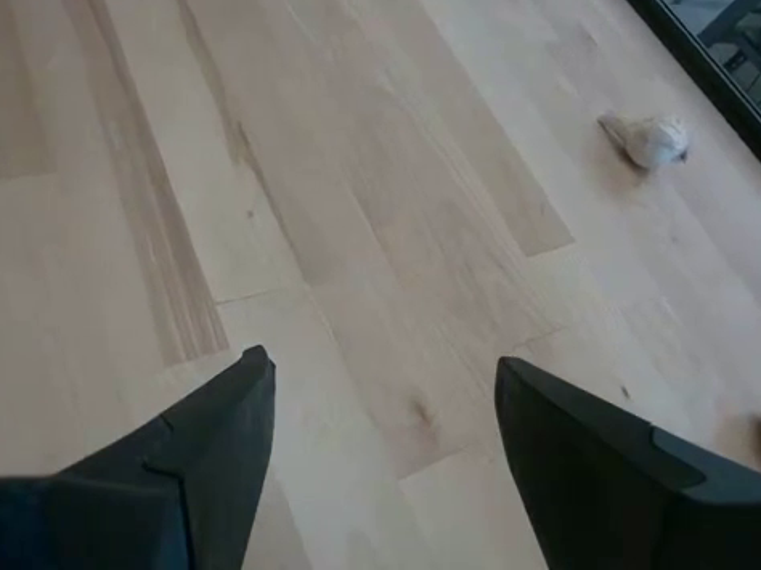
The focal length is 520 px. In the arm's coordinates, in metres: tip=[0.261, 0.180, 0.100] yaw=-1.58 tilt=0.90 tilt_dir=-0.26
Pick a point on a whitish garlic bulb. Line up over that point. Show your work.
Whitish garlic bulb: pixel (652, 138)
Where the gripper would land: (283, 461)
Gap right in the picture ≈ 0.260 m
Gap up in the picture ≈ 0.237 m
Picture right, in the arm's axes = (cos(yaw), sin(yaw)) = (cos(-1.58), sin(-1.58)) = (-0.009, -1.000)
Picture up, in the arm's axes = (-sin(yaw), cos(yaw)) = (1.000, -0.009)
Move = gap right × picture right + gap up × picture up = 0.260 × (-0.009, -1.000) + 0.237 × (1.000, -0.009) = (0.235, -0.262) m
Target = tip + move = (0.261, 0.180) + (0.235, -0.262) = (0.496, -0.082) m
Length of the move = √(0.235² + (-0.262)²) = 0.352 m
Lined up before the move (within 0.02 m)? 0.352 ≥ 0.02, so no
